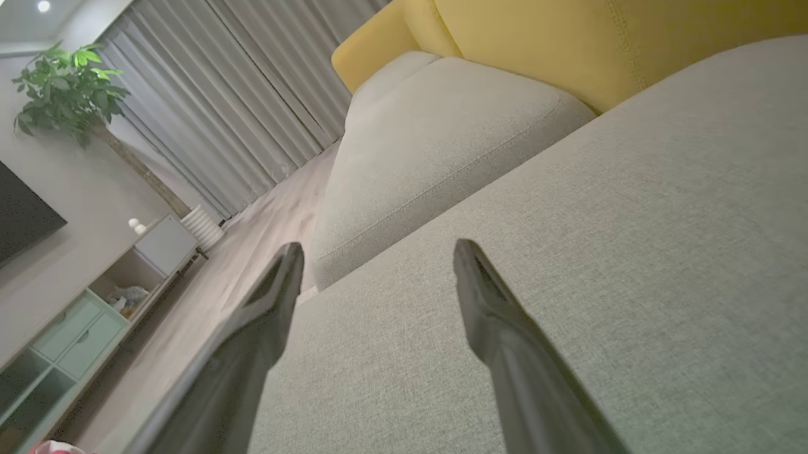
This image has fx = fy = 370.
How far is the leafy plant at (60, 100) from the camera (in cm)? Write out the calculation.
Real span ≈ 76.5 cm
Edge pixels: (24, 133), (103, 64)
Span in pixels = √((103 - 24)² + (133 - 64)²) = 105 px
Depth = focal length × real span / span in pixels = 370 × 76.5 / 105 = 269.6 cm
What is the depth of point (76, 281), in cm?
239.5
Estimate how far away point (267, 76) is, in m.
3.444
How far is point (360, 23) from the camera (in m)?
3.263
